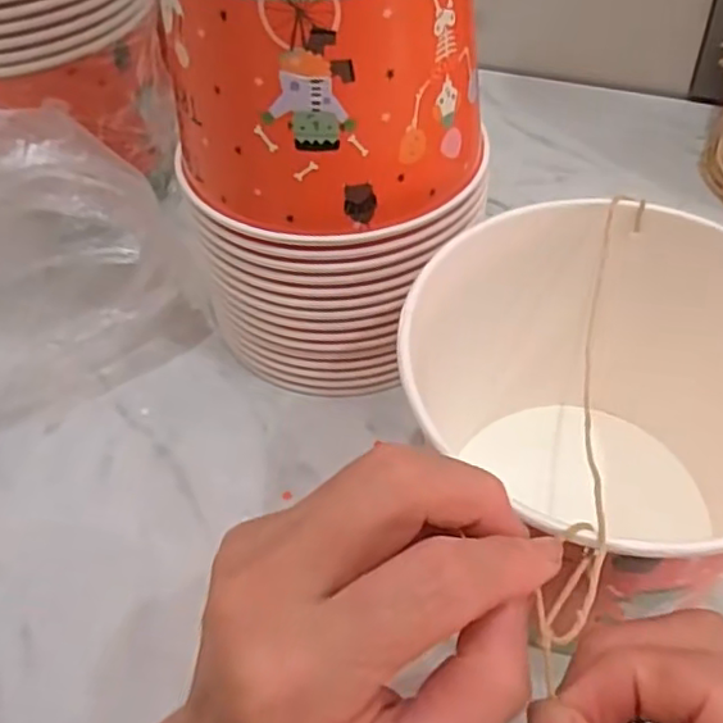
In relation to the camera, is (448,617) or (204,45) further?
(204,45)

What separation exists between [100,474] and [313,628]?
25.8 cm

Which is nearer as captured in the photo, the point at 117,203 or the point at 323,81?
the point at 323,81

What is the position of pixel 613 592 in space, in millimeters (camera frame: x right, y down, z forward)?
(88, 80, 256)

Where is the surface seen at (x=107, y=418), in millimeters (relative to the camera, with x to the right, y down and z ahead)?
(-140, 31, 427)

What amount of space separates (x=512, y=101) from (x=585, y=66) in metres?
0.073

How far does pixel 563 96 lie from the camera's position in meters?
0.613

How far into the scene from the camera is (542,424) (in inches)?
15.40

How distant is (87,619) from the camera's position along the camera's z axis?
1.166ft

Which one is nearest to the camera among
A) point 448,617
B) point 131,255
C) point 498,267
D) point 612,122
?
point 448,617

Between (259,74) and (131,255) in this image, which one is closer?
(259,74)

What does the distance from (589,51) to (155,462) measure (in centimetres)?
47.8

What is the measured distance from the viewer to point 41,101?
1.451 feet

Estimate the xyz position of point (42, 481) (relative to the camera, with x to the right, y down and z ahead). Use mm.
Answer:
(-164, 61, 403)

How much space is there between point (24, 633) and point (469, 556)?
0.255 meters

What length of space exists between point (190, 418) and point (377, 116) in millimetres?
206

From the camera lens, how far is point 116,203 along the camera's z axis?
1.300 feet

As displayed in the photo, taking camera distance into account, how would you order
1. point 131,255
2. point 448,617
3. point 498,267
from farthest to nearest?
point 131,255 > point 498,267 > point 448,617

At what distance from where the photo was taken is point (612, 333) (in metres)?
0.377

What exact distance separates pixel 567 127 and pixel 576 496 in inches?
13.62

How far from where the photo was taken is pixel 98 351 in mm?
443

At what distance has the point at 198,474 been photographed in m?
0.400

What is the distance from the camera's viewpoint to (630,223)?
1.036ft
